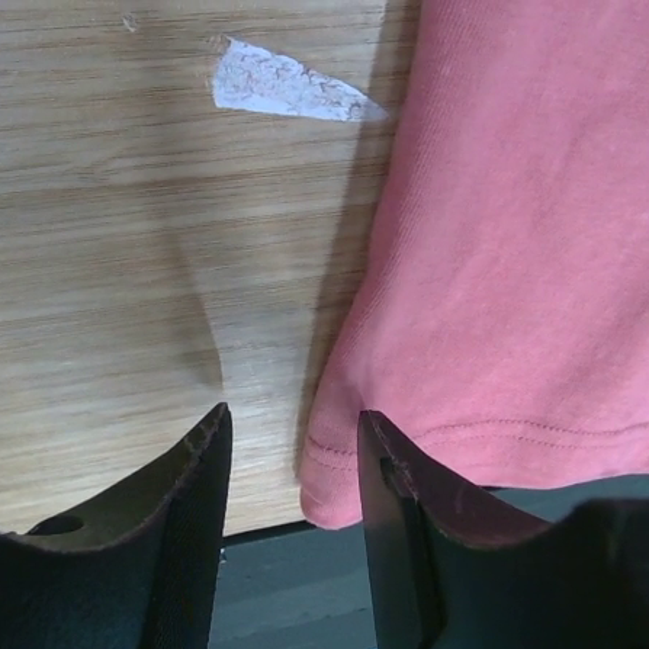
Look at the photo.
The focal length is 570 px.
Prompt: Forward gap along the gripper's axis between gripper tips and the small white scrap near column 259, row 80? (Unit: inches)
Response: 1.1 inches

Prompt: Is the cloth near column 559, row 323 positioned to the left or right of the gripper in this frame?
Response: right

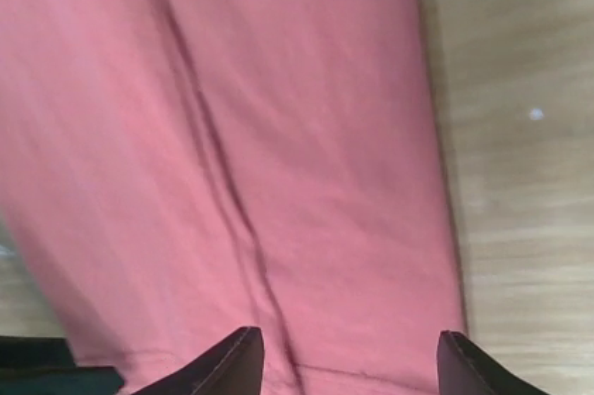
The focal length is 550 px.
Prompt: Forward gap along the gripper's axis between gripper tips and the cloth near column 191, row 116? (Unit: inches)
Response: 4.0 inches

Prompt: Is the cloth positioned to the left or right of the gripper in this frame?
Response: left

